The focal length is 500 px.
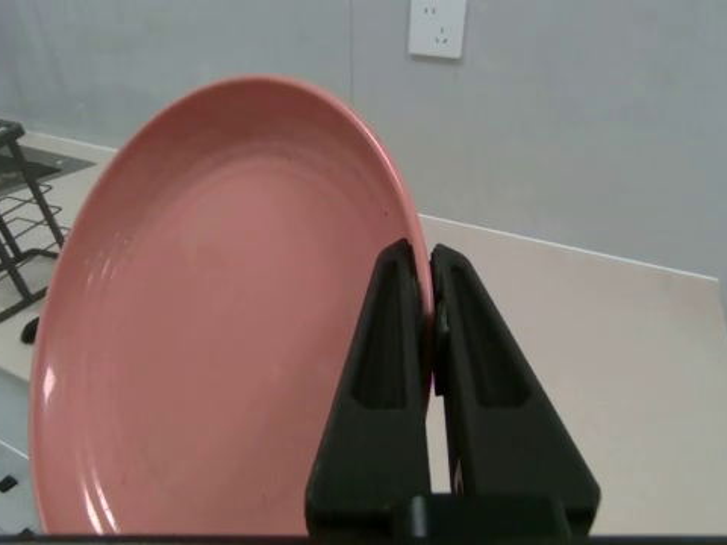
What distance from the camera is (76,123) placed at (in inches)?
49.54

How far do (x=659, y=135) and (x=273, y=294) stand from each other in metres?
0.69

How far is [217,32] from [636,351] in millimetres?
872

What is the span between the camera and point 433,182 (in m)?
0.86

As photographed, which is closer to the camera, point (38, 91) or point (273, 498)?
point (273, 498)

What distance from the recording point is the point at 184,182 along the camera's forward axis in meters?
0.18

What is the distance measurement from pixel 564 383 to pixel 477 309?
0.48m

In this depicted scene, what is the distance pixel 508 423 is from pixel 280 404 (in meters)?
0.09

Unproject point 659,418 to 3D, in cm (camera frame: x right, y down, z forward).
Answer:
(29.6, 14.7, 47.7)

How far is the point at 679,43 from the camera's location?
0.60 meters

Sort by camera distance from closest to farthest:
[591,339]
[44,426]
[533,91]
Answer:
[44,426], [591,339], [533,91]

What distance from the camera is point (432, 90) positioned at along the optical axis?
2.534 feet

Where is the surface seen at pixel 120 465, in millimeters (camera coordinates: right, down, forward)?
(-82, 65, 170)

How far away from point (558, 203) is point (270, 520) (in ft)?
2.42

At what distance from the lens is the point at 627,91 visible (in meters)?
0.65

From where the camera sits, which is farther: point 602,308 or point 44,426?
point 602,308

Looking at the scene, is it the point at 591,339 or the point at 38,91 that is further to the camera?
the point at 38,91

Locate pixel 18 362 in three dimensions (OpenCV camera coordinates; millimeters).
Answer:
(-390, 102, 571)

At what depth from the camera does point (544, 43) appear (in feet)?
2.19

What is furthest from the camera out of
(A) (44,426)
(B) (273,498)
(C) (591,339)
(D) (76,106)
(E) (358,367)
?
(D) (76,106)

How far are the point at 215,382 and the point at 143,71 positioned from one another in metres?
1.08

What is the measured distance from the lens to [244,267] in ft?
0.55

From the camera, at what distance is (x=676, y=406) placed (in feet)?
1.61
